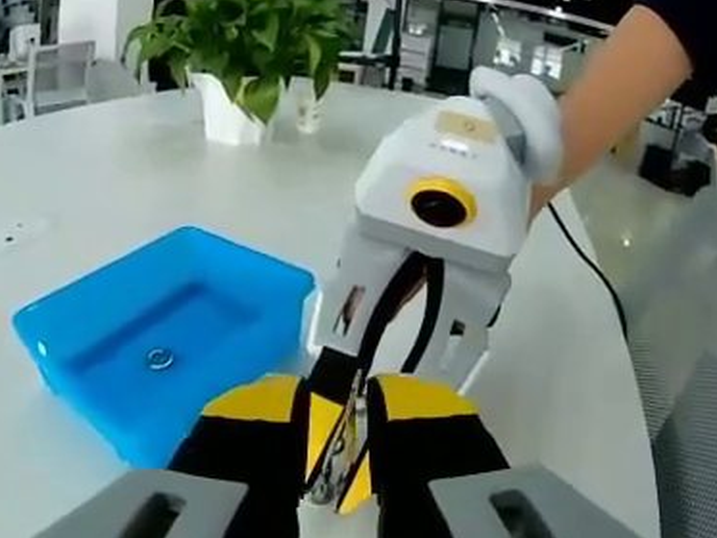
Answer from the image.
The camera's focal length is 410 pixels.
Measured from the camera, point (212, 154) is 61.4 cm away.
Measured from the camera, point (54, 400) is 18.9 cm away.
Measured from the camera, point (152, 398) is 21.4 cm away.
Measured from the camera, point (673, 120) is 394.2 cm away.
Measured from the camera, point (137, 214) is 40.4 cm away.
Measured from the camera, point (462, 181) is 14.1 cm away.
